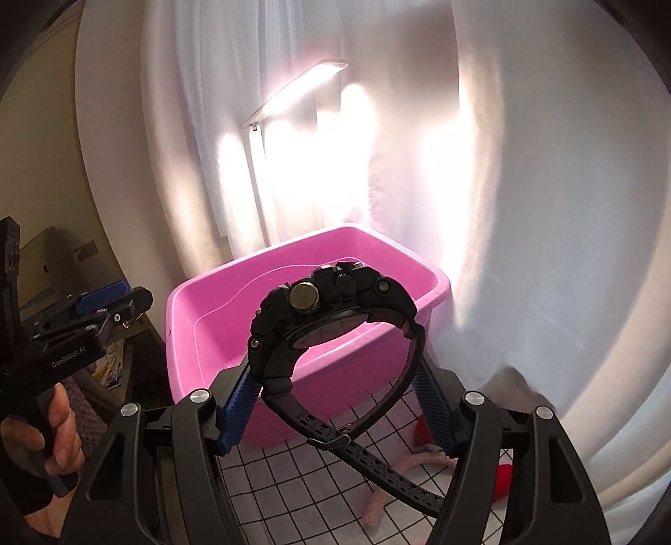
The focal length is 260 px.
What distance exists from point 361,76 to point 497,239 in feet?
0.962

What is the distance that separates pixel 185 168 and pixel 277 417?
1.873ft

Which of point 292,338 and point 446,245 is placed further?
point 446,245

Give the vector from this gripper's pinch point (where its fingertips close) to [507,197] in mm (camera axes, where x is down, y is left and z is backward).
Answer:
(-110, -141, -42)

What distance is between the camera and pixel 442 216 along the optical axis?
1.174 ft

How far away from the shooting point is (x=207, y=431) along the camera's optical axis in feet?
0.206

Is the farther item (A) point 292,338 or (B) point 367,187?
(B) point 367,187

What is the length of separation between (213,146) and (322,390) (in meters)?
0.537

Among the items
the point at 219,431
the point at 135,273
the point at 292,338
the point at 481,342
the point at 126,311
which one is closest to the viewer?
the point at 219,431

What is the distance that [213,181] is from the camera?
547 mm

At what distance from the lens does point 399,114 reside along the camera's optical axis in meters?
0.314

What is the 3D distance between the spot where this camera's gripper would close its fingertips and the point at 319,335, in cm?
3.6

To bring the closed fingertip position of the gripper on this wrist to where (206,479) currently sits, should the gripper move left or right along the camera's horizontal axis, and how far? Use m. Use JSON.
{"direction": "left", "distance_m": 0.033}

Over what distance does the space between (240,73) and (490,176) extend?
58.7 centimetres

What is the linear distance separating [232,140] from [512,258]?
22.71 inches

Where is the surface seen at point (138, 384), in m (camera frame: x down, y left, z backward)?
(0.607, 1.224, -1.152)

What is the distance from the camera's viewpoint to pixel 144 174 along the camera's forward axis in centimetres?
44.7

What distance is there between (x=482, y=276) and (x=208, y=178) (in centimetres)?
61.4

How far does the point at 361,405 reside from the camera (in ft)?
1.258

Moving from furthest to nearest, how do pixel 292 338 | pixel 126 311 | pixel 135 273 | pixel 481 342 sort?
pixel 135 273
pixel 481 342
pixel 126 311
pixel 292 338

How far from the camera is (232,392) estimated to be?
3.14 inches

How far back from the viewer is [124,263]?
0.525 meters

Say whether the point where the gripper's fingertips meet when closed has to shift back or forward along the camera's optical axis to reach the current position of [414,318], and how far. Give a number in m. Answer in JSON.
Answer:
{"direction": "back", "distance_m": 0.032}

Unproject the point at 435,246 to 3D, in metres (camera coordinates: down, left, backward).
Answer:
(-0.063, -0.159, -0.391)

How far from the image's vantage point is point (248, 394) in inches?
3.58

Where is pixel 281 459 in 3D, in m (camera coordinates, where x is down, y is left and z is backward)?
(0.256, 0.082, -0.312)

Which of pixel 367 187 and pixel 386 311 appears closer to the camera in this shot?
pixel 386 311
